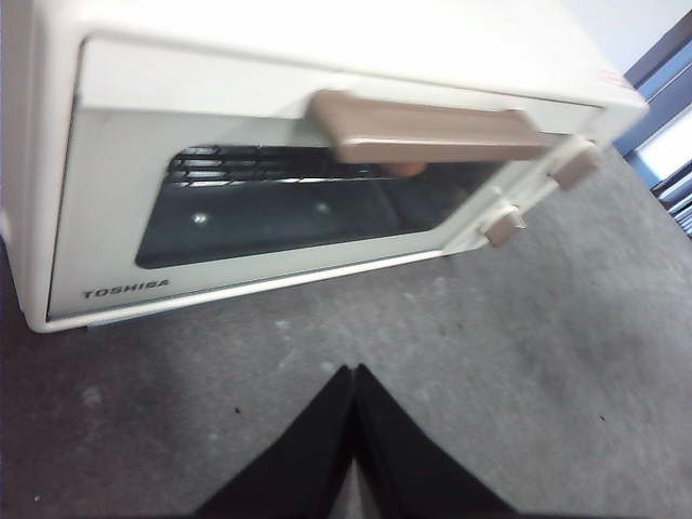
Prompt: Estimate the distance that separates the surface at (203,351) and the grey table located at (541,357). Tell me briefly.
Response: roughly 32 cm

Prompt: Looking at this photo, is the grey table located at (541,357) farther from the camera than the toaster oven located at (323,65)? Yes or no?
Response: Yes.

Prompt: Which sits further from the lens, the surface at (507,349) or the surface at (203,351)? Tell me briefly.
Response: The surface at (507,349) is further away.

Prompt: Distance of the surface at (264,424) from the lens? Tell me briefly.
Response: The camera is 30 cm from the surface at (264,424).

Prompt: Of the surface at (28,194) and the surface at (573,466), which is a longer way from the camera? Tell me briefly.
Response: The surface at (573,466) is farther.

